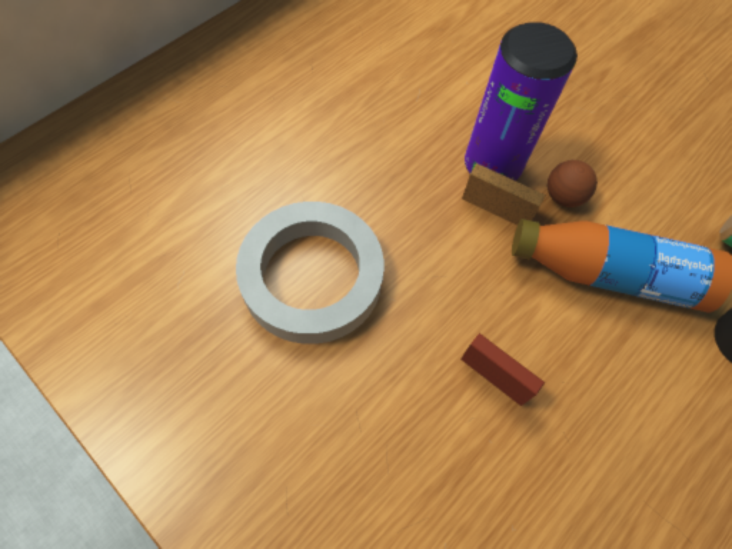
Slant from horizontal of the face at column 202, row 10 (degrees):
90
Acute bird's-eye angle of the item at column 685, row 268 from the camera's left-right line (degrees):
14
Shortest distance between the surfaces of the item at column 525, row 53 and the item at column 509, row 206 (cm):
0.9
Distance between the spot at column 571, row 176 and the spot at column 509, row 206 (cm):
5.4
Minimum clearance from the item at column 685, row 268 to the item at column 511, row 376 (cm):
7.9
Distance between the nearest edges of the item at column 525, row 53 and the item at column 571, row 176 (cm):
2.1
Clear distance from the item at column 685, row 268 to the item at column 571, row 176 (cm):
2.4
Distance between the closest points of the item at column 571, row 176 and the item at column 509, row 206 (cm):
1.9
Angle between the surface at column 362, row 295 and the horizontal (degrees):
0
